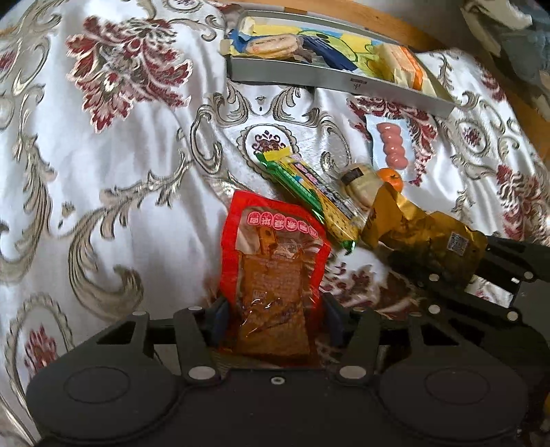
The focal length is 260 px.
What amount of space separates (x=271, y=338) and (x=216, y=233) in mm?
84

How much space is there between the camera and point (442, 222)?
149 millimetres

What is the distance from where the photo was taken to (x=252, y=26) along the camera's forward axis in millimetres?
363

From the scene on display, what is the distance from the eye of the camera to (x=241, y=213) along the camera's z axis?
0.567ft

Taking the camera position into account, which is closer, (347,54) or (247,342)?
(247,342)

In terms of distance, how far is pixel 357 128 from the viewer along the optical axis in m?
0.277

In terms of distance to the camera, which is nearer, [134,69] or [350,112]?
[134,69]

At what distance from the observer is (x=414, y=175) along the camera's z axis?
0.292 metres

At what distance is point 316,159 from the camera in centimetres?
24.4

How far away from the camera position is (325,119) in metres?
0.265

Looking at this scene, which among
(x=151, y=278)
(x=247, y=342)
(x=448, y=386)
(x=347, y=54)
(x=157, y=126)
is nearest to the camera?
(x=448, y=386)

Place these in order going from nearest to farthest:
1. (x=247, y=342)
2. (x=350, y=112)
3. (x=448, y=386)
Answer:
(x=448, y=386) < (x=247, y=342) < (x=350, y=112)

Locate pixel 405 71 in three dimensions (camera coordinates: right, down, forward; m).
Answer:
(0.187, -0.243, 0.286)

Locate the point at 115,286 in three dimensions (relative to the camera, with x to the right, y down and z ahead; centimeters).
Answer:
(-10.2, 3.1, 13.7)

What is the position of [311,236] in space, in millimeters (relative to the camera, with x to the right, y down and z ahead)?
(22, -1, 173)

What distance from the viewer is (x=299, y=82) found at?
294 millimetres

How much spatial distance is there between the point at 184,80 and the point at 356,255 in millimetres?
246

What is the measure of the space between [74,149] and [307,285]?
21.3 centimetres

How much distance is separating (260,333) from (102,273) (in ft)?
0.349

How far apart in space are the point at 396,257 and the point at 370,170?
10.0 cm

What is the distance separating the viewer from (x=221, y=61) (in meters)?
0.257

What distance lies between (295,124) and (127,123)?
17.4cm

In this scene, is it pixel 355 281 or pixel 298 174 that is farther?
pixel 298 174
